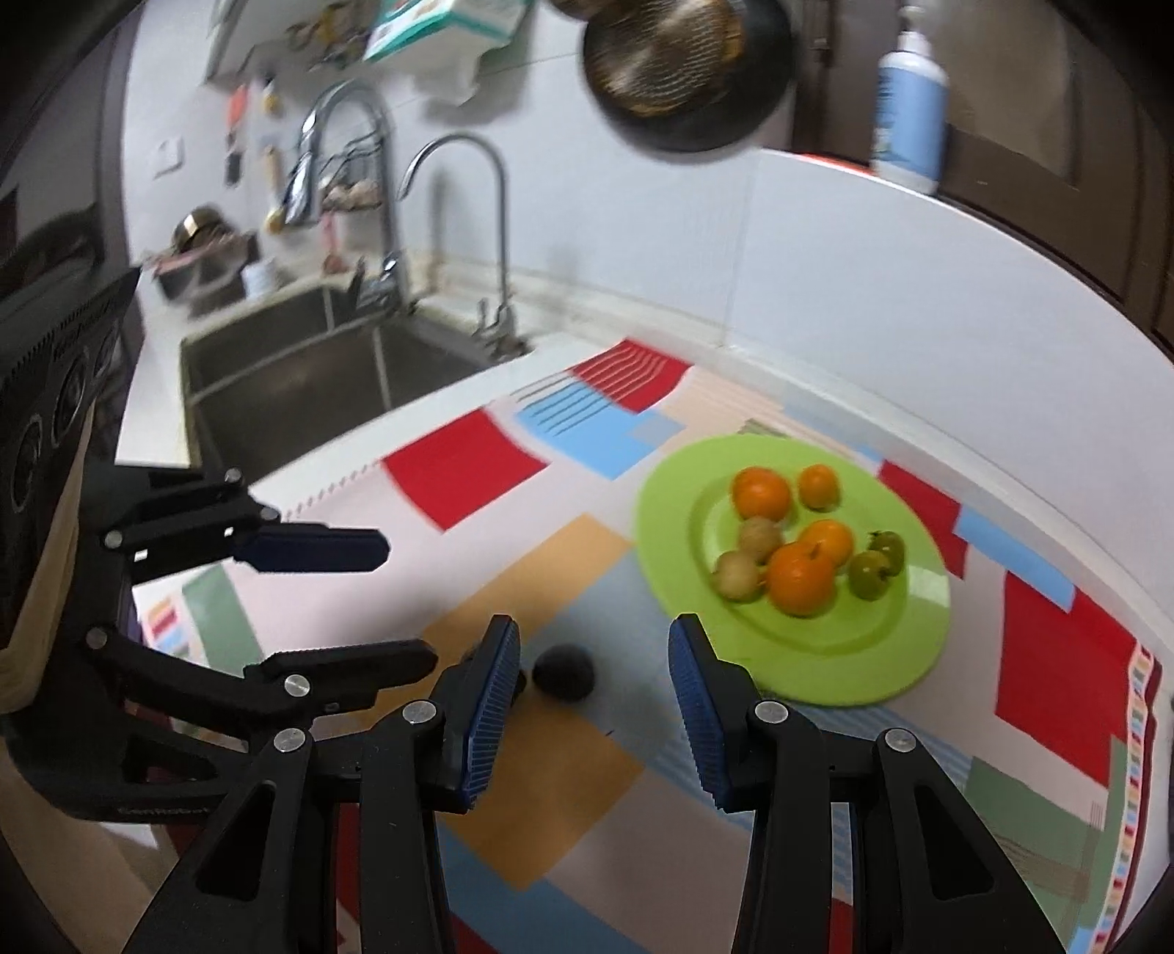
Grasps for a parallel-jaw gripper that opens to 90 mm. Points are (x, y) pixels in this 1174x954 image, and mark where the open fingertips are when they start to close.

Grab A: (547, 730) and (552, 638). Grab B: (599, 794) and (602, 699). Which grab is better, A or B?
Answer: A

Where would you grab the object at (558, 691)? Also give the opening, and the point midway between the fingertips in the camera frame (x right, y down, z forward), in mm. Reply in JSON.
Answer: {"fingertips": [[560, 725], [565, 642]], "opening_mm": 44, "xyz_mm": [-14, 82, 198]}

